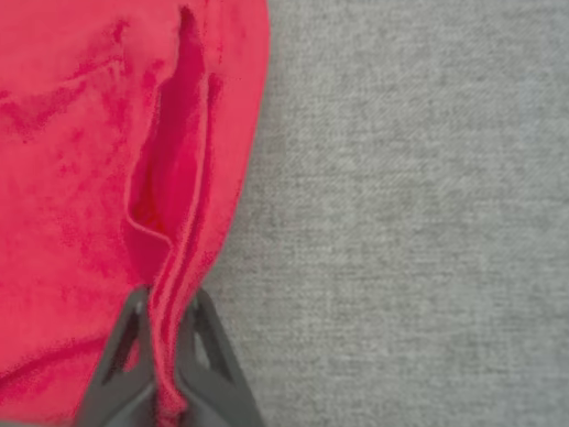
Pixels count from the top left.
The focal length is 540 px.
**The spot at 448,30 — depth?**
Approx. 147 millimeters.

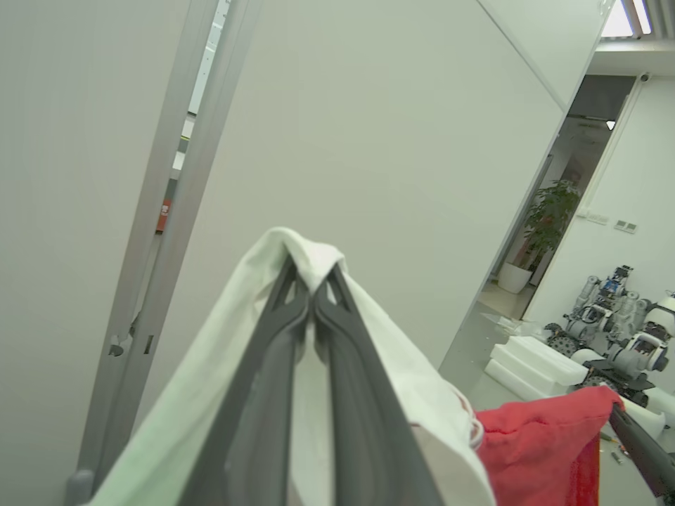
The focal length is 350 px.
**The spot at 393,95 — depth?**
Approx. 638 millimeters.

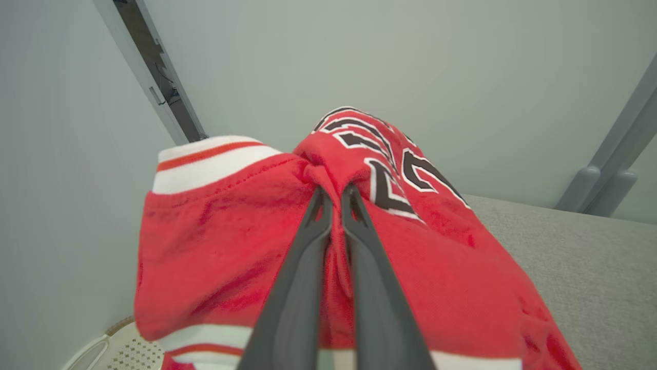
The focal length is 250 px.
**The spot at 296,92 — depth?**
Approx. 601 millimeters.

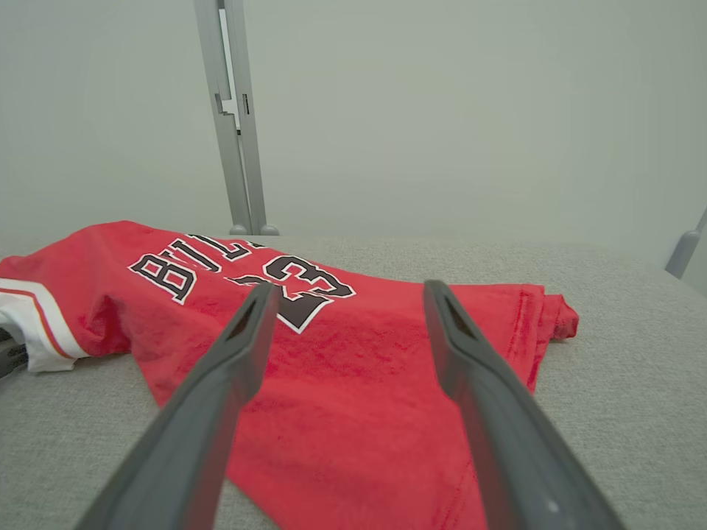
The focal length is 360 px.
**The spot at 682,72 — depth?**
Approx. 648 millimeters.

